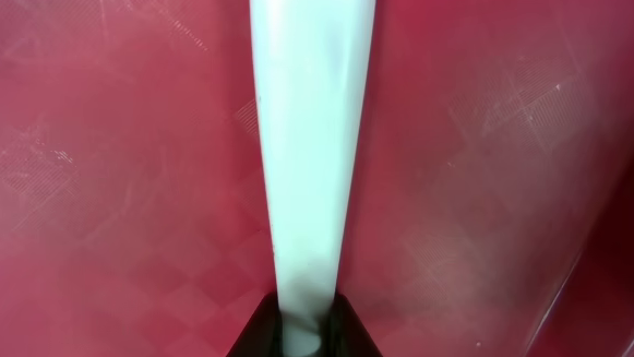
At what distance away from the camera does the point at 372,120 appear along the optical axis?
7.9 centimetres

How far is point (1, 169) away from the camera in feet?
0.26

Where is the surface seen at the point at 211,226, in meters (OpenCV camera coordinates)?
(-0.026, 0.012, 0.087)

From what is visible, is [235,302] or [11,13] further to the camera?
[235,302]

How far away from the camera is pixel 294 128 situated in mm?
72

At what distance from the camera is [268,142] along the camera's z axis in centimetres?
7.3

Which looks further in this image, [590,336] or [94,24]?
[590,336]

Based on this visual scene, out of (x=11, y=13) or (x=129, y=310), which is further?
(x=129, y=310)

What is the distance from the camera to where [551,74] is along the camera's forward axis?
0.08 metres

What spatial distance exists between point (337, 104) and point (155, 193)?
0.158 ft

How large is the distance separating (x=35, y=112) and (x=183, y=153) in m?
0.03

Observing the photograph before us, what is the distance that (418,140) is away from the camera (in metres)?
0.08

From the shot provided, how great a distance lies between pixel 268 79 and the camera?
0.224ft

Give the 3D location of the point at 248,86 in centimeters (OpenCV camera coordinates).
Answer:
(-1.4, -1.9, 7.3)

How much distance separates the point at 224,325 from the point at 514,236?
0.08m

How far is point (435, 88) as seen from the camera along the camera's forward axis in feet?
0.25

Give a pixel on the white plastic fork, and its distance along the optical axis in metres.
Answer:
[308, 117], 0.071 metres
